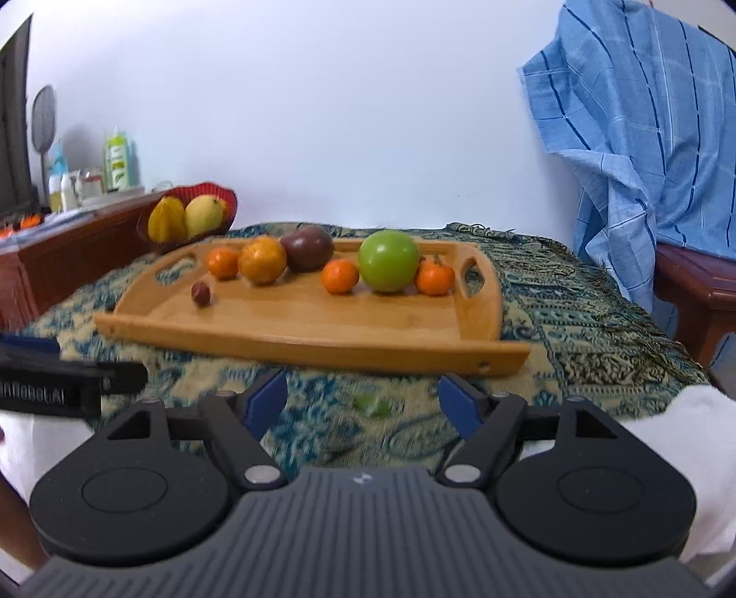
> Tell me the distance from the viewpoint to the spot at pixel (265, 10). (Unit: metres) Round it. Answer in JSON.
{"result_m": 0.61}
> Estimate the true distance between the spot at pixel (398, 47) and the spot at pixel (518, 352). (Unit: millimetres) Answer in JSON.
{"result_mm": 719}
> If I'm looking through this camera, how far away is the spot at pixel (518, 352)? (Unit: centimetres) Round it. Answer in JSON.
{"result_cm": 20}
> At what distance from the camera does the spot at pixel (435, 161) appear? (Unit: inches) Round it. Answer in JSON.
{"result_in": 28}
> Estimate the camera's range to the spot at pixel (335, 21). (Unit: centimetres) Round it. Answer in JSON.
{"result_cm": 61}
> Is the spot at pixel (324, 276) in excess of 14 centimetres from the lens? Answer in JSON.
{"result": true}
